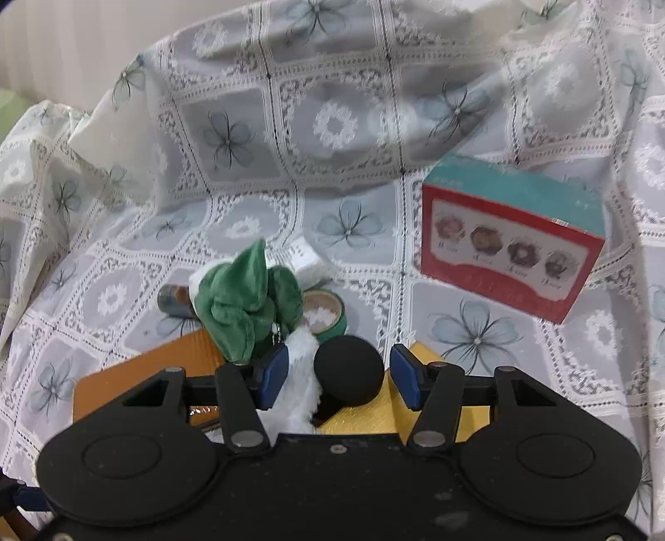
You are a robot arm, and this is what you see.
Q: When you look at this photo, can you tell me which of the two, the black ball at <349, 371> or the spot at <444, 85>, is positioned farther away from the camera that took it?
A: the spot at <444, 85>
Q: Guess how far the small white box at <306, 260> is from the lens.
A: 10.1 in
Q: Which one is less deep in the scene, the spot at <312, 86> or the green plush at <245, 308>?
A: the green plush at <245, 308>
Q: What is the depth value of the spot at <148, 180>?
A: 14.7 in
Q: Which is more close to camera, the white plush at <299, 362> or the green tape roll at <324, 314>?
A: the white plush
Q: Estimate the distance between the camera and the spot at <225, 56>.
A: 9.9 in
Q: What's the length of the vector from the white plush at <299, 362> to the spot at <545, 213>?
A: 7.0 in
